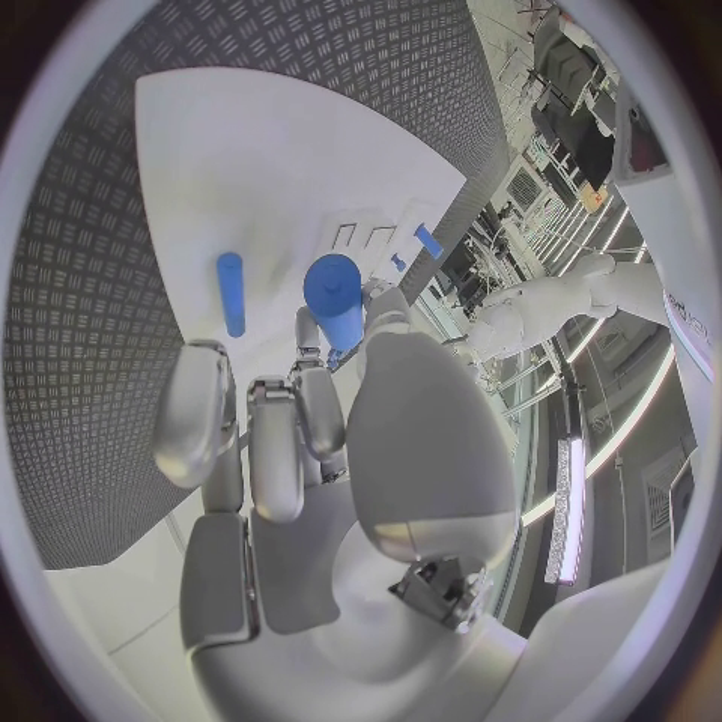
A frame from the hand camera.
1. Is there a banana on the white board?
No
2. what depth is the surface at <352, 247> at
6.3 in
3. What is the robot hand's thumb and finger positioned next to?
A blue cylinder
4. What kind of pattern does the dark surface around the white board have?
Small groups of short light lines
